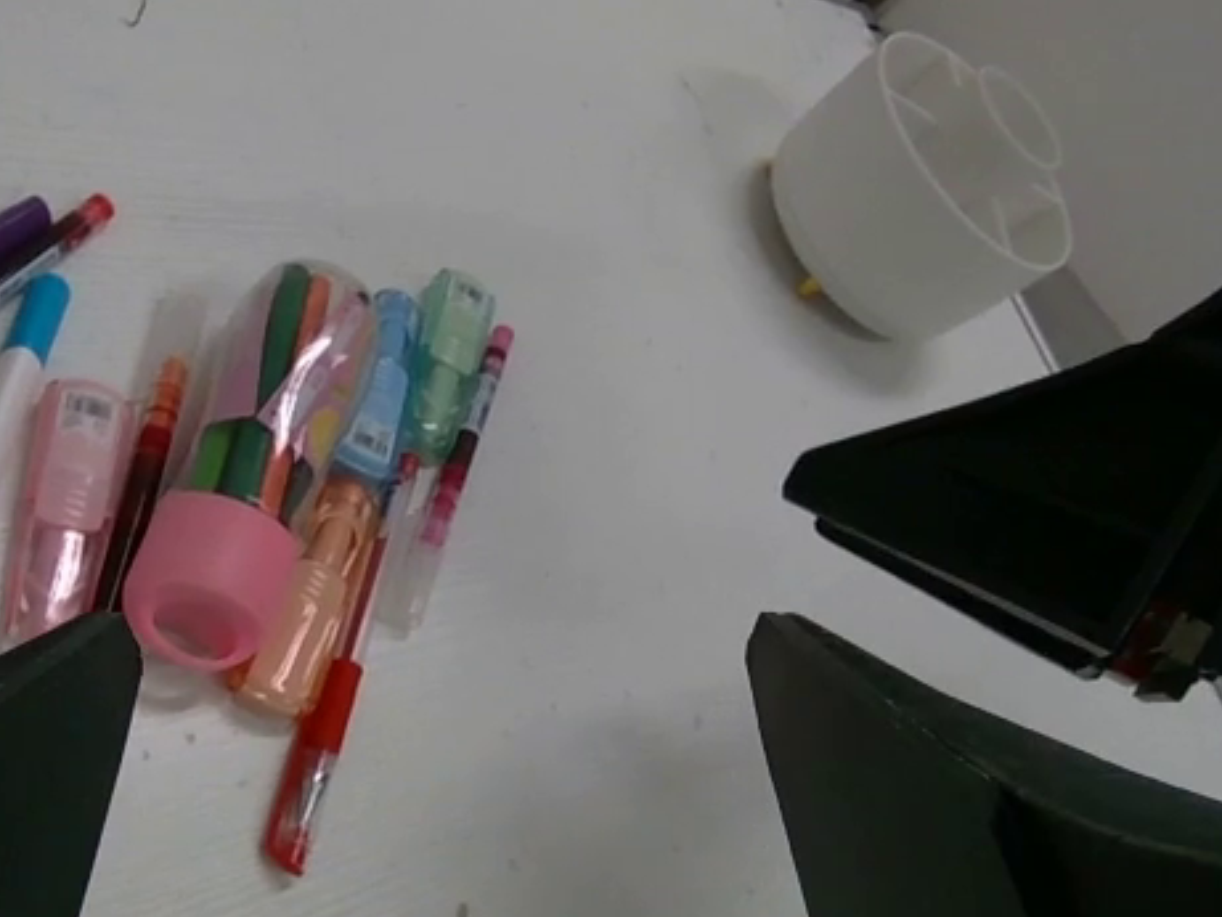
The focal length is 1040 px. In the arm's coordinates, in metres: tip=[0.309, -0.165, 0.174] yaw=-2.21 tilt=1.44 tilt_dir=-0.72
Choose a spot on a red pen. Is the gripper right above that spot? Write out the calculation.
Red pen: pixel (319, 759)
Spot straight below the gripper: (133, 854)
Gap right in the picture ≈ 0.048 m
Gap up in the picture ≈ 0.032 m
Picture right, in the arm's axes = (cos(yaw), sin(yaw)) = (cos(-2.21), sin(-2.21)) = (-0.597, -0.803)
Picture up, in the arm's axes = (-sin(yaw), cos(yaw)) = (0.803, -0.597)
Move = gap right × picture right + gap up × picture up = 0.048 × (-0.597, -0.803) + 0.032 × (0.803, -0.597) = (-0.003, -0.058) m
Goal = tip + move = (0.309, -0.165) + (-0.003, -0.058) = (0.306, -0.223) m
Length of the move = √((-0.003)² + (-0.058)²) = 0.058 m
Lined up (within 0.02 m)? 0.058 ≥ 0.02, so no
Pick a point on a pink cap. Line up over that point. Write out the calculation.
Pink cap: pixel (239, 507)
Spot straight below the gripper: (133, 854)
Gap right in the picture ≈ 0.003 m
Gap up in the picture ≈ 0.085 m
Picture right, in the arm's axes = (cos(yaw), sin(yaw)) = (cos(-2.21), sin(-2.21)) = (-0.597, -0.803)
Picture up, in the arm's axes = (-sin(yaw), cos(yaw)) = (0.803, -0.597)
Move = gap right × picture right + gap up × picture up = 0.003 × (-0.597, -0.803) + 0.085 × (0.803, -0.597) = (0.066, -0.053) m
Goal = tip + move = (0.309, -0.165) + (0.066, -0.053) = (0.375, -0.218) m
Length of the move = √(0.066² + (-0.053)²) = 0.085 m
Lined up before the move (within 0.02 m)? 0.085 ≥ 0.02, so no
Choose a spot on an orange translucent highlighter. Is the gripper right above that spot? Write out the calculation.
Orange translucent highlighter: pixel (319, 600)
Spot straight below the gripper: (133, 854)
Gap right in the picture ≈ 0.040 m
Gap up in the picture ≈ 0.078 m
Picture right, in the arm's axes = (cos(yaw), sin(yaw)) = (cos(-2.21), sin(-2.21)) = (-0.597, -0.803)
Picture up, in the arm's axes = (-sin(yaw), cos(yaw)) = (0.803, -0.597)
Move = gap right × picture right + gap up × picture up = 0.040 × (-0.597, -0.803) + 0.078 × (0.803, -0.597) = (0.039, -0.079) m
Goal = tip + move = (0.309, -0.165) + (0.039, -0.079) = (0.348, -0.244) m
Length of the move = √(0.039² + (-0.079)²) = 0.088 m
Lined up (within 0.02 m)? 0.088 ≥ 0.02, so no
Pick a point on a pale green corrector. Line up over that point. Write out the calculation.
Pale green corrector: pixel (454, 327)
Spot straight below the gripper: (133, 854)
Gap right in the picture ≈ 0.083 m
Gap up in the picture ≈ 0.201 m
Picture right, in the arm's axes = (cos(yaw), sin(yaw)) = (cos(-2.21), sin(-2.21)) = (-0.597, -0.803)
Picture up, in the arm's axes = (-sin(yaw), cos(yaw)) = (0.803, -0.597)
Move = gap right × picture right + gap up × picture up = 0.083 × (-0.597, -0.803) + 0.201 × (0.803, -0.597) = (0.112, -0.187) m
Goal = tip + move = (0.309, -0.165) + (0.112, -0.187) = (0.421, -0.352) m
Length of the move = √(0.112² + (-0.187)²) = 0.218 m
Lined up before the move (within 0.02 m)? 0.218 ≥ 0.02, so no
